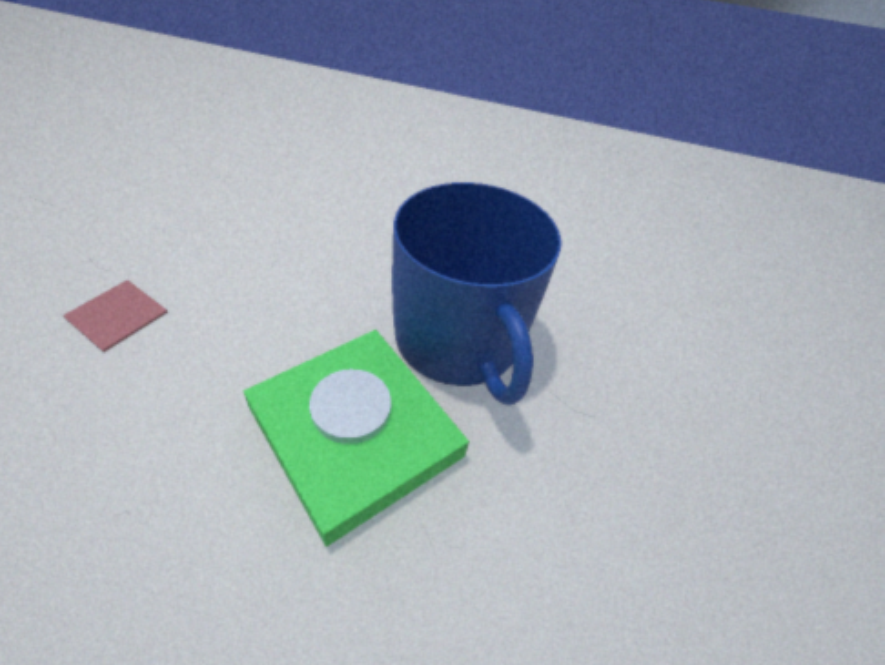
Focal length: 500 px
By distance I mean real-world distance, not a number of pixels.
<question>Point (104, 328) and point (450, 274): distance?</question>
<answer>~0.234 meters.</answer>
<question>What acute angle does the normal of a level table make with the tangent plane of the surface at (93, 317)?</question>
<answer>~90 degrees.</answer>
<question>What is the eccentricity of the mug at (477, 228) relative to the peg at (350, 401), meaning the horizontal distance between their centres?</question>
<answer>~0.099 meters.</answer>
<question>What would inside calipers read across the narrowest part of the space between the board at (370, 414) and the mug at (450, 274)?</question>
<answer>~0.008 meters.</answer>
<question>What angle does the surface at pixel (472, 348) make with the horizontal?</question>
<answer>~87 degrees.</answer>
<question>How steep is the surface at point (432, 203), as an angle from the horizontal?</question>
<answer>~90 degrees.</answer>
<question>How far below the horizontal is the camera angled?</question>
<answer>~48 degrees.</answer>
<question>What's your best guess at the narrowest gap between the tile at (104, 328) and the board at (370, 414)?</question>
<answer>~0.100 meters.</answer>
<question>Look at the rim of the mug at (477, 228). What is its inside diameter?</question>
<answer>~0.091 meters.</answer>
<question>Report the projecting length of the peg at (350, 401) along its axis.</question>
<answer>~0.007 meters.</answer>
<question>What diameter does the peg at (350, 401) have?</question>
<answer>~0.044 meters.</answer>
